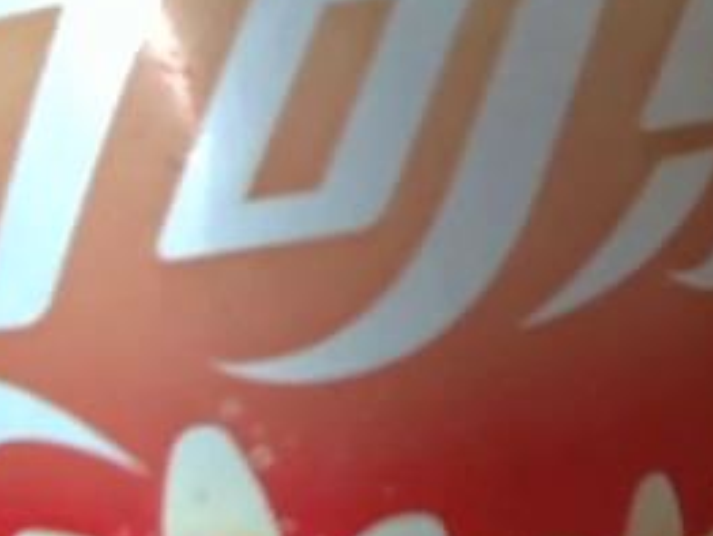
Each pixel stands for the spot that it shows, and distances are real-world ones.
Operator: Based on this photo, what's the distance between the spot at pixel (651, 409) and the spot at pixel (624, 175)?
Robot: approx. 0.012 m
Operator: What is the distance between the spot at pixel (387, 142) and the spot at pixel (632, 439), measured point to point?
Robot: approx. 0.019 m
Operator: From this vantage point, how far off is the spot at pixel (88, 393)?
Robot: approx. 0.053 m
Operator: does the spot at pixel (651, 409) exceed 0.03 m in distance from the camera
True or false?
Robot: true
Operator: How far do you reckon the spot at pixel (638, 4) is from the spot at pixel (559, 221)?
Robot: approx. 0.012 m
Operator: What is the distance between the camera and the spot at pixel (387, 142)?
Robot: approx. 0.051 m
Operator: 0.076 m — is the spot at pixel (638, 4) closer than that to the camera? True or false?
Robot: true
